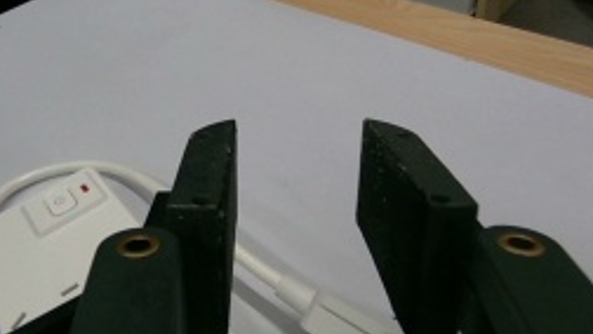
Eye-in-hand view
- If you stretched a string from the strip located at (41, 245) straight to pixel (344, 92), how long would it be? No need to be exact.
- Best guess: 21 cm.
- If you stretched a string from pixel (485, 41) straight to pixel (271, 107), how long would it be? No need to be exact.
- Best guess: 20 cm.
- If you stretched a string from pixel (358, 15) straight to pixel (100, 36), how long would it be? No need to be exact.
- Best guess: 23 cm.
- If you stretched a string from pixel (469, 156) straight to pixel (38, 175), how long would it be? No need to be exact.
- Best guess: 26 cm.
- From where this photo was taken, how far away is the strip located at (41, 245)? No need to be exact.
- 24 cm or so.
